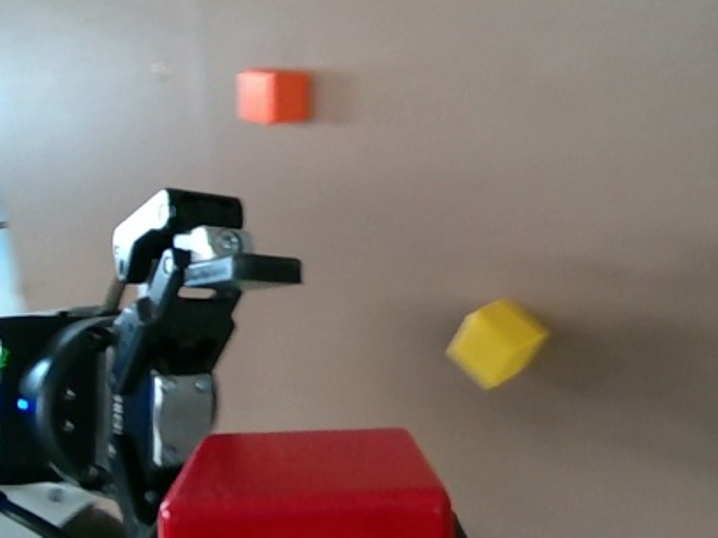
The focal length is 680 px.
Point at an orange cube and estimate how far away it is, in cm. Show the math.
Location: (275, 97)
Opposite edges: (274, 69), (274, 122)
Apparent span = 122 − 69 = 53 px
Physical span ≈ 5.2 cm
Distance from the camera = focal length × physical span / apparent span = 680 × 5.2 / 53 = 66.7 cm
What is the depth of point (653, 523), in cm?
55.1
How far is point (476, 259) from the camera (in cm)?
60.7
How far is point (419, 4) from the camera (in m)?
0.58
